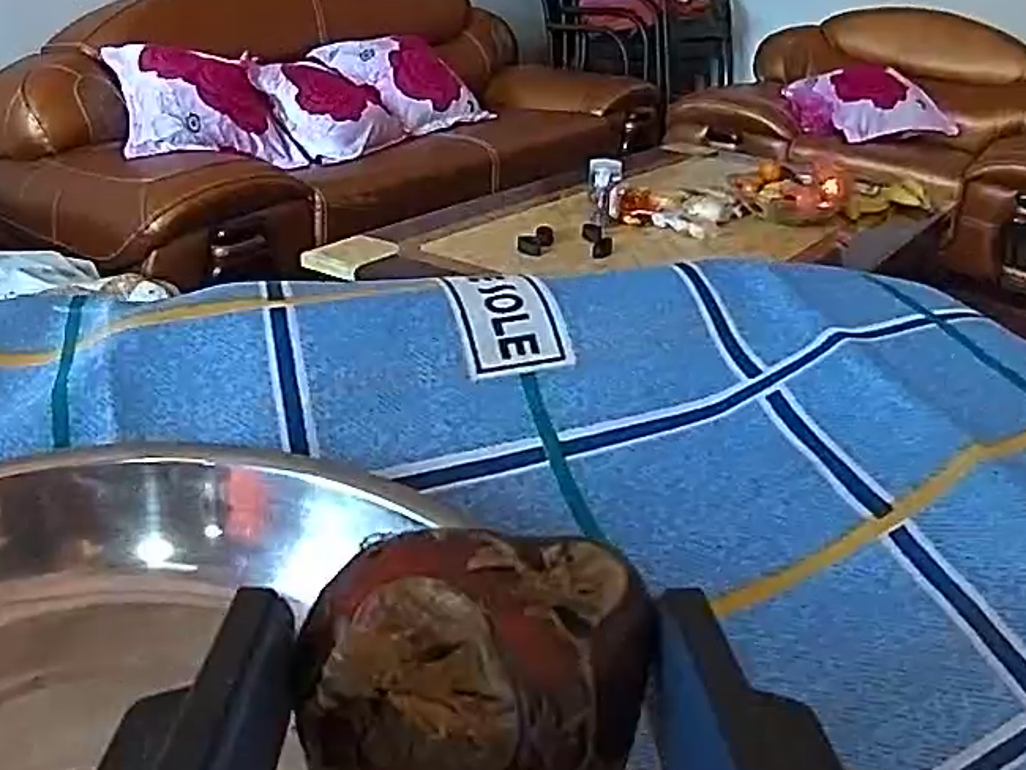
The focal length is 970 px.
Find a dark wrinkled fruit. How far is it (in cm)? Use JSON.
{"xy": [472, 669], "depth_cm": 10.3}
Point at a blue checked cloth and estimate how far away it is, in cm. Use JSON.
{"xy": [1025, 605], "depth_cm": 21.5}
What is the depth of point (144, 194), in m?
1.969
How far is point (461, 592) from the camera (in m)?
0.109
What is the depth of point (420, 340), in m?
0.329
